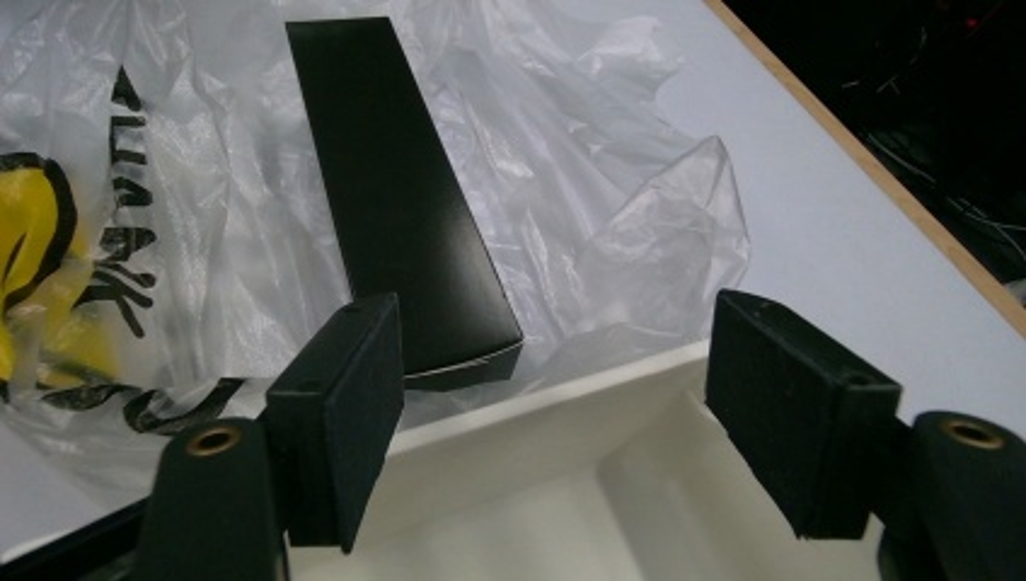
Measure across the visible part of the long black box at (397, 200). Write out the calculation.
Real size ≈ 4.8 cm
Edges: (335, 227), (453, 177)
Size in pixels = sqrt((453 - 335)^2 + (227 - 177)^2) = 128 px
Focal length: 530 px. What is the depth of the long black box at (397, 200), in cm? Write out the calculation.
Distance from the camera = focal length * real size / size in pixels = 530 * 4.8 / 128 = 19.9 cm
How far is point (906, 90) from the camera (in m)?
1.635
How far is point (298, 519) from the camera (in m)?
0.069
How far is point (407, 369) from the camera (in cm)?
15.7
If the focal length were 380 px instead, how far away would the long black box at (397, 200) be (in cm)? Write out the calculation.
Distance from the camera = focal length * real size / size in pixels = 380 * 4.8 / 128 = 14.2 cm
